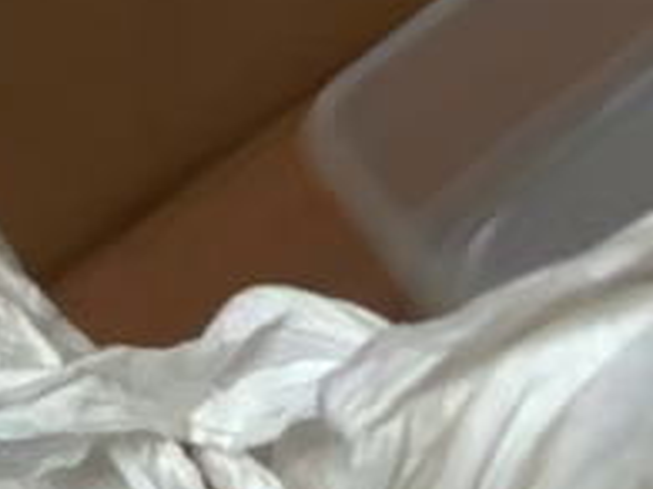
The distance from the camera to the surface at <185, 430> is 102 millimeters.
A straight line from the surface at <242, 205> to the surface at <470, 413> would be 407 millimeters long.
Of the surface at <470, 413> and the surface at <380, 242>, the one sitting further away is the surface at <380, 242>.
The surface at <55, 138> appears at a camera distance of 459 millimeters.
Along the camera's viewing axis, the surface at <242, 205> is 486 millimeters out.
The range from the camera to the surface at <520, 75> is 411 millimeters.
